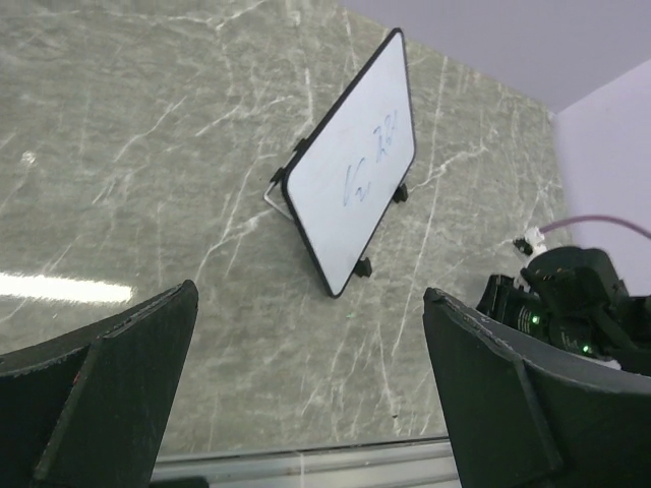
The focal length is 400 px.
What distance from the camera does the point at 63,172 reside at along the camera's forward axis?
41.7cm

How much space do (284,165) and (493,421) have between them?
0.49 meters

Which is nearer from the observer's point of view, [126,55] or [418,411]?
[126,55]

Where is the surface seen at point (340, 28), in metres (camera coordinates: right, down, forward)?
(0.028, -0.375, 0.682)

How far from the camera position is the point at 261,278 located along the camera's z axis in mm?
491

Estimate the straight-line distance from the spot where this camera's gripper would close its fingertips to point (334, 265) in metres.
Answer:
0.33

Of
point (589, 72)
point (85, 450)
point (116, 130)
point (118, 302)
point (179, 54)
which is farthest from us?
point (589, 72)

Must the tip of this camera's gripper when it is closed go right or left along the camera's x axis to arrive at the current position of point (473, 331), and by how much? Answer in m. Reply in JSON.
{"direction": "right", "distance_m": 0.044}

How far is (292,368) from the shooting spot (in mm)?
478

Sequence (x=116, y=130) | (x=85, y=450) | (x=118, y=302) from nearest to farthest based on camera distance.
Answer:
(x=85, y=450) → (x=118, y=302) → (x=116, y=130)

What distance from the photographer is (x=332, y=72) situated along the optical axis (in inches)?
25.36

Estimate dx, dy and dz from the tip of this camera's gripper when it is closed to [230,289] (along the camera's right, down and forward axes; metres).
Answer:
(-0.104, 0.032, 0.319)

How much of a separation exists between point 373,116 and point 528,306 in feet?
0.98

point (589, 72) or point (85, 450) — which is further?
point (589, 72)

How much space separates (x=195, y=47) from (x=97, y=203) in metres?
0.26

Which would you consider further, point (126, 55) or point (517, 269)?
point (517, 269)

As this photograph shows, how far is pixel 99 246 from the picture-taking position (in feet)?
1.36

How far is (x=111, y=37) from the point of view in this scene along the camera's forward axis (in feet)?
1.58

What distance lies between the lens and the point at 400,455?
51.2 centimetres

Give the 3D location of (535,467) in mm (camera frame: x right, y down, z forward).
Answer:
(39, 41, 72)

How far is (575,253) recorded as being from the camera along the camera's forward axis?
1.319 feet

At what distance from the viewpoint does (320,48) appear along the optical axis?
648 millimetres

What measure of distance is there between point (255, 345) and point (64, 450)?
1.309 ft

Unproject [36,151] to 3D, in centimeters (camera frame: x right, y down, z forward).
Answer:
(-30.0, -9.9, 41.0)

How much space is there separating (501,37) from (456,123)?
196 millimetres

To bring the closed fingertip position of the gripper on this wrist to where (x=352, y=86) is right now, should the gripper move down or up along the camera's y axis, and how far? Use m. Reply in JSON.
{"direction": "up", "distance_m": 0.190}

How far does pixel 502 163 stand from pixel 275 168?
507 millimetres
